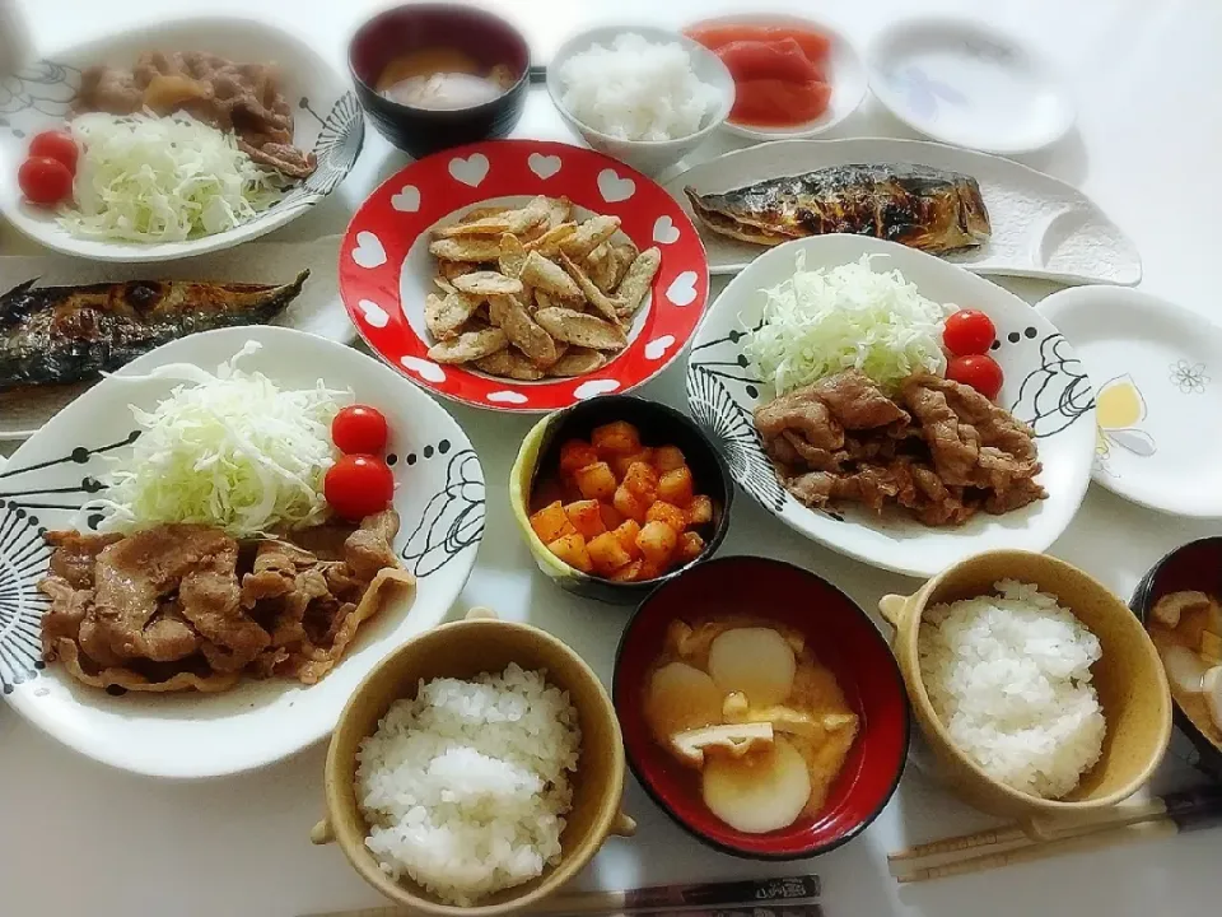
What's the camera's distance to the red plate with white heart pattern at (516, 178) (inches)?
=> 30.5 inches
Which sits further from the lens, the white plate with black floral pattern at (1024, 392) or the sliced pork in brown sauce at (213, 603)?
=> The white plate with black floral pattern
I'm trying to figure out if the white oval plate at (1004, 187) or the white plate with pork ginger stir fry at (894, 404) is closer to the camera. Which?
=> The white plate with pork ginger stir fry
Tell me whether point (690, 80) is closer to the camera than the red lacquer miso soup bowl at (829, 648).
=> No
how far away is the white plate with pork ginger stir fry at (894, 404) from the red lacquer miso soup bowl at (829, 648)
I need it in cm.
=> 15.2 centimetres
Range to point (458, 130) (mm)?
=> 771 millimetres
